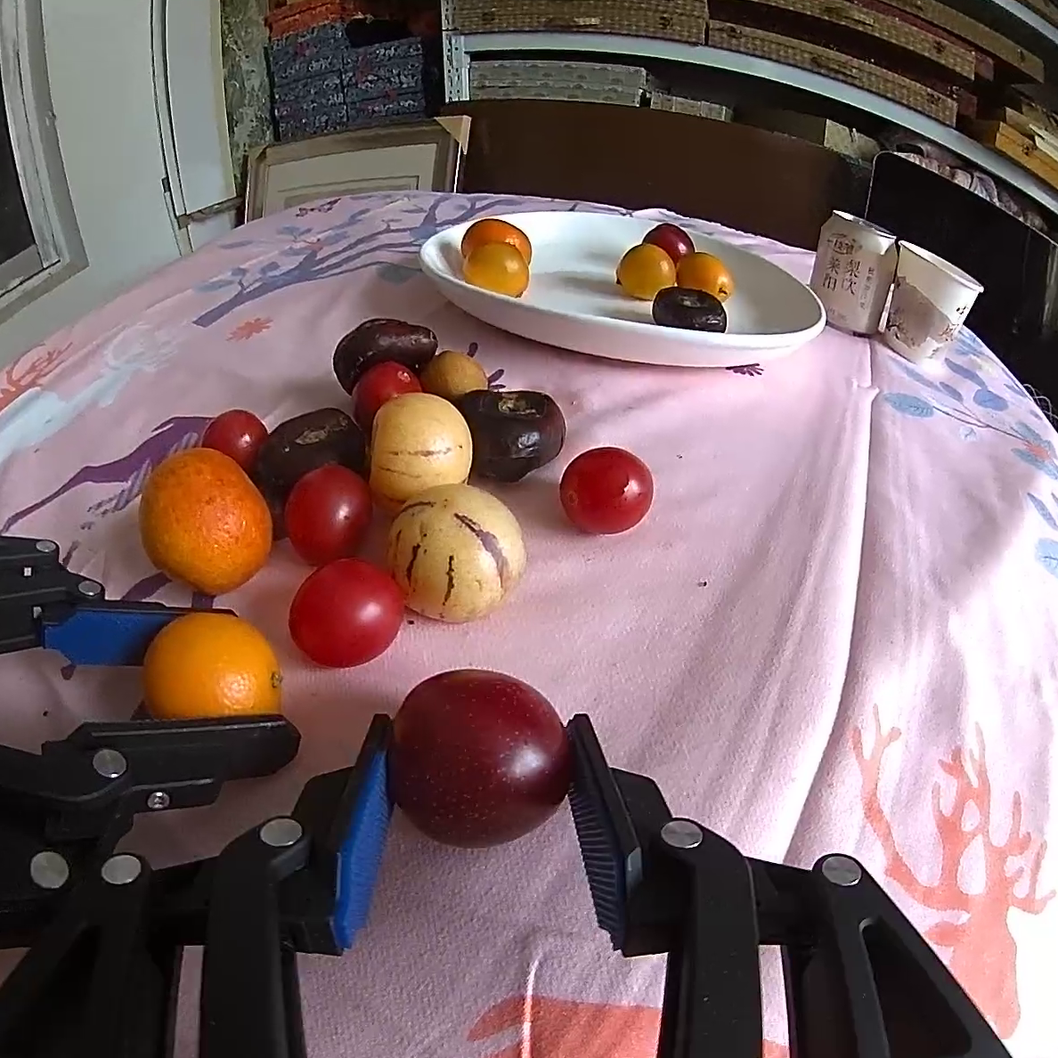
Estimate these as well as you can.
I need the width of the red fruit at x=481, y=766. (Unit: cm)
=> Approx. 3.6 centimeters
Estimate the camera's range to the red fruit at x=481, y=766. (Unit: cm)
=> Approx. 9.7 centimeters
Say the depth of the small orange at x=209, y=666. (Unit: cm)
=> Approx. 11.9 centimeters
